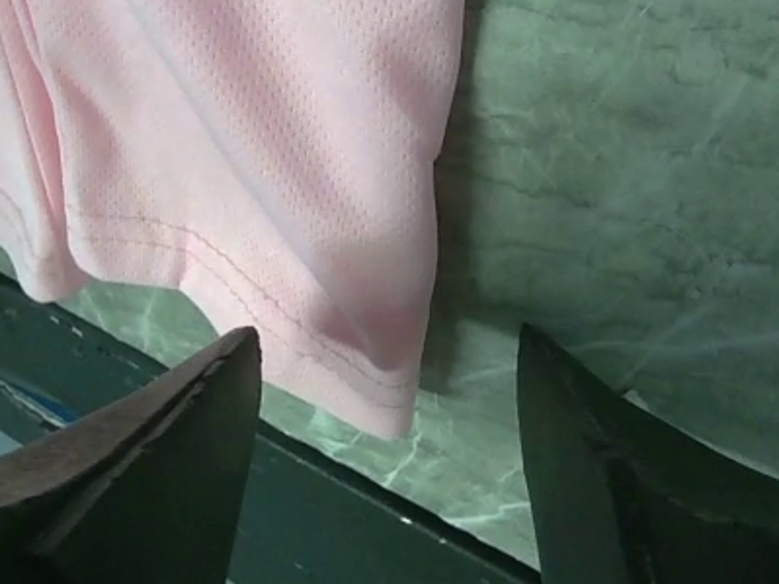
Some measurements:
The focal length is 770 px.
**Question:** From the fingertips, how far forward (along the gripper axis) is the pink cloth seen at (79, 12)? [meters]
**Answer:** 0.051

**Question:** Could you work out how far sideways the hand has to go to line up with the pink cloth? [meters] Use signs: + is left.
**Answer:** 0.061

